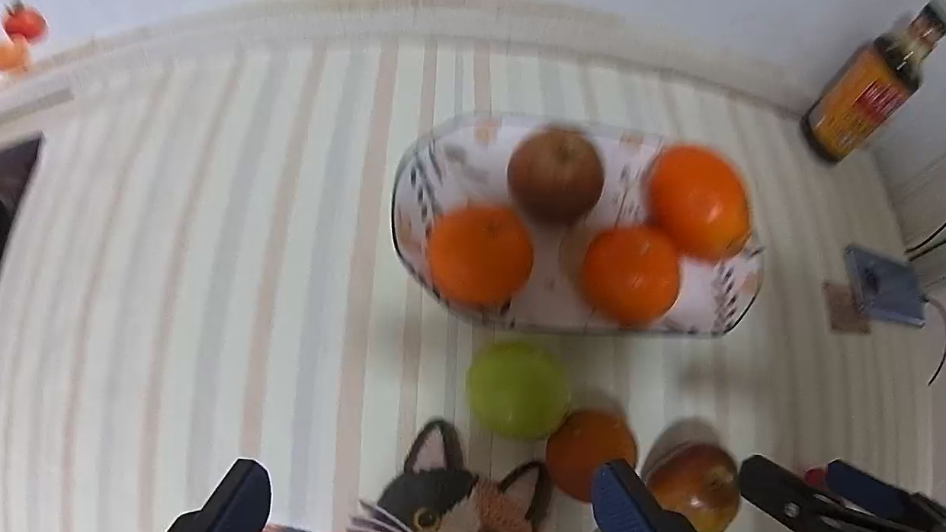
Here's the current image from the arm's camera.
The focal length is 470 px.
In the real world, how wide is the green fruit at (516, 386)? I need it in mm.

It's about 56mm across.

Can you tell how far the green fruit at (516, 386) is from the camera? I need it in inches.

9.5in or so.

